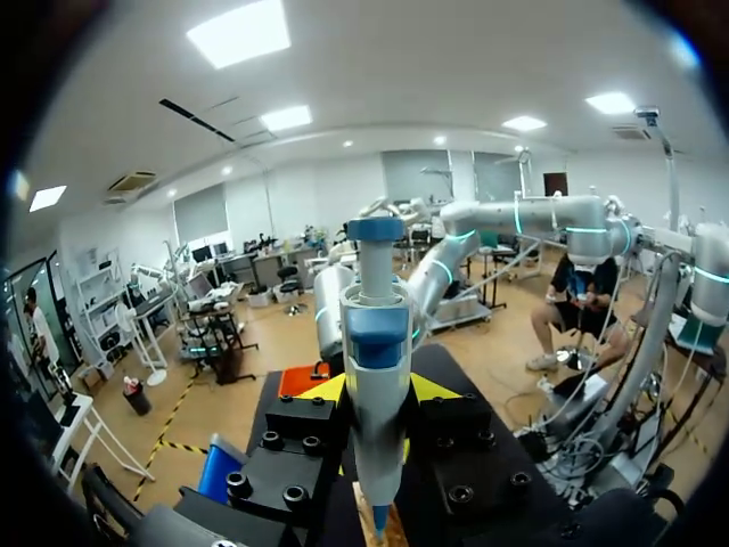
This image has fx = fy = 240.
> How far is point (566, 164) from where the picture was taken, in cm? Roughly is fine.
Approximately 423 centimetres.
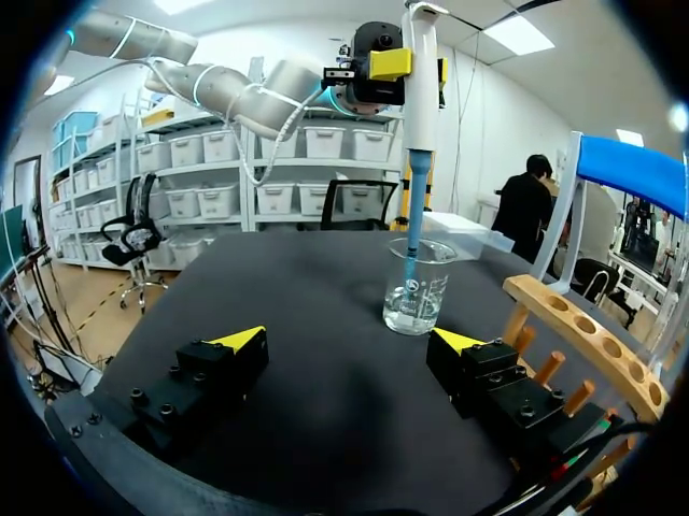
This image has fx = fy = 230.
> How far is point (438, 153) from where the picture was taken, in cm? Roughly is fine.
Approximately 209 centimetres.
